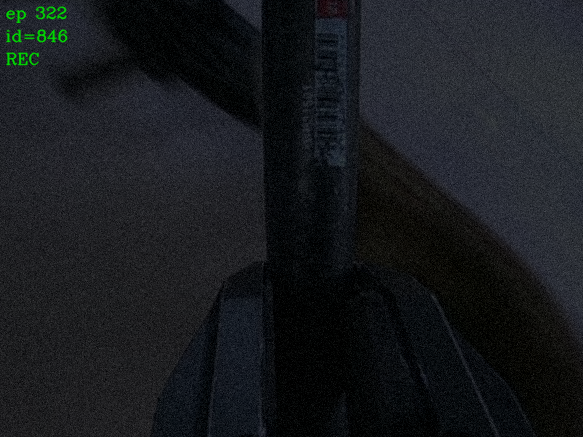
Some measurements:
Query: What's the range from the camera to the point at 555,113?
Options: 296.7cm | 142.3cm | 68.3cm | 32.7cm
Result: 32.7cm
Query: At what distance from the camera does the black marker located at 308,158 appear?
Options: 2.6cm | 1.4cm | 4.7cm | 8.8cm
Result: 8.8cm
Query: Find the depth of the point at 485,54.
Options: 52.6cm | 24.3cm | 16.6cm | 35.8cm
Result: 35.8cm
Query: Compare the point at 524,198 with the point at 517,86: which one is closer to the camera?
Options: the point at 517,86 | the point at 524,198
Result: the point at 524,198
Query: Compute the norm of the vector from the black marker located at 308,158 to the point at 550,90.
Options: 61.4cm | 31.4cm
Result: 31.4cm
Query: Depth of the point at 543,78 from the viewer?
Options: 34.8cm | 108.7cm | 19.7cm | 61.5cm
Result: 34.8cm
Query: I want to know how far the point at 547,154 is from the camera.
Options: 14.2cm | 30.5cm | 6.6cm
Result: 30.5cm
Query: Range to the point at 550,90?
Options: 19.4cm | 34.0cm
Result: 34.0cm
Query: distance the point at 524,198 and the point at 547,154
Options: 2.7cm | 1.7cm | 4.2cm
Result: 4.2cm
